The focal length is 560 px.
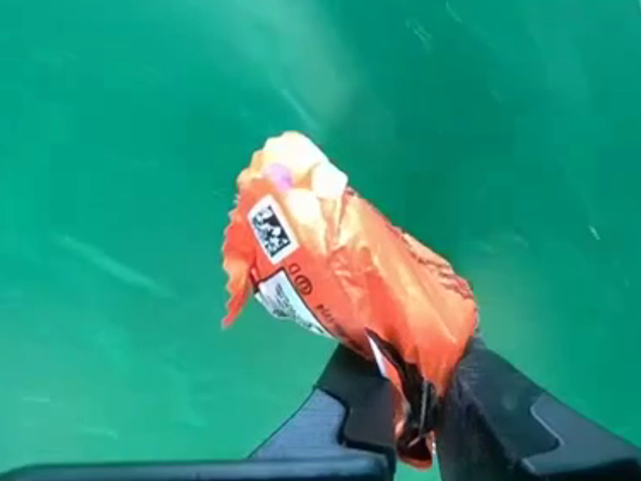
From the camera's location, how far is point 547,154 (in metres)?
0.108

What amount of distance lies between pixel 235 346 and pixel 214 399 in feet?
0.060

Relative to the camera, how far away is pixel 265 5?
4.20 inches

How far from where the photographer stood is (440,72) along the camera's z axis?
106mm

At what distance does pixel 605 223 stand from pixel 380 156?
0.162ft

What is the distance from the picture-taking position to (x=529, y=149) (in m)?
0.108

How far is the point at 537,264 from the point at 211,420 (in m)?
0.093

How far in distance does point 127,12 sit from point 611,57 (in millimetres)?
92

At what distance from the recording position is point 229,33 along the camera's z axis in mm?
110

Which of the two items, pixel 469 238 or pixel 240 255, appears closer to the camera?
pixel 240 255

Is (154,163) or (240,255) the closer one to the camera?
(240,255)

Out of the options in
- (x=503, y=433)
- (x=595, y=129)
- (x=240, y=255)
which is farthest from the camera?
(x=595, y=129)

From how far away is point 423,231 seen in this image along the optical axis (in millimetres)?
119

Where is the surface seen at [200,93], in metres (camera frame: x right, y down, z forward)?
(-0.024, -0.030, 0.116)

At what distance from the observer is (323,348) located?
0.135 m

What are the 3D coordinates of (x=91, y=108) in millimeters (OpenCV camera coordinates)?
(-47, -27, 121)

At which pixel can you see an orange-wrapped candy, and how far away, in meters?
(346, 278), 0.080 meters

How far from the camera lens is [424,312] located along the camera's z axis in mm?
81
